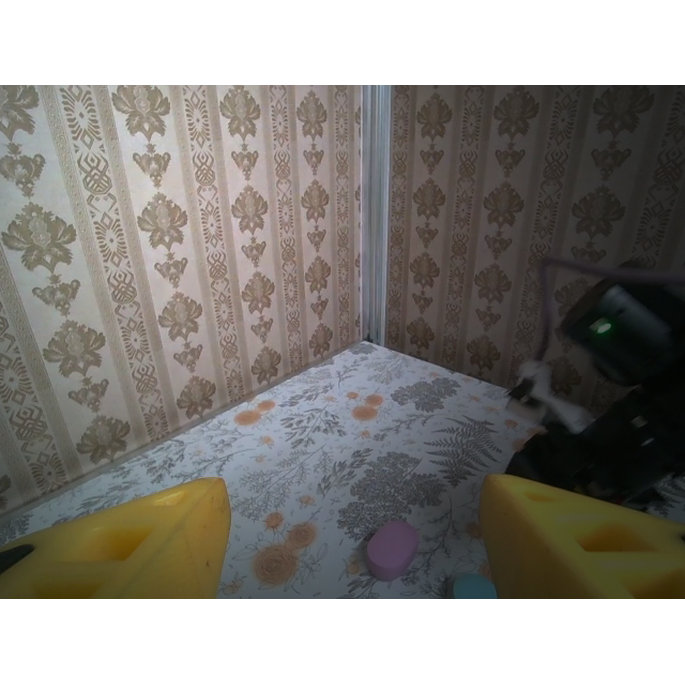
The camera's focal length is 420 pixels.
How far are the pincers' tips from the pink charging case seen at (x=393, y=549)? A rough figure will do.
About 35 cm from the pink charging case seen at (x=393, y=549).
